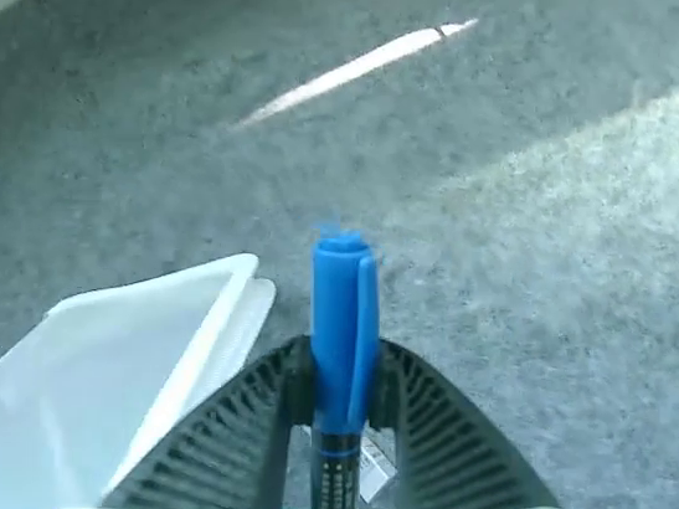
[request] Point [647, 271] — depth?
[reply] about 0.220 metres
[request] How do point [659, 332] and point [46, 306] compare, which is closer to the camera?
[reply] point [659, 332]
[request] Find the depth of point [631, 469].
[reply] about 0.212 metres
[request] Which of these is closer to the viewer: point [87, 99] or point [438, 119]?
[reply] point [438, 119]
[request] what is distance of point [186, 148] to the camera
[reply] about 0.324 metres
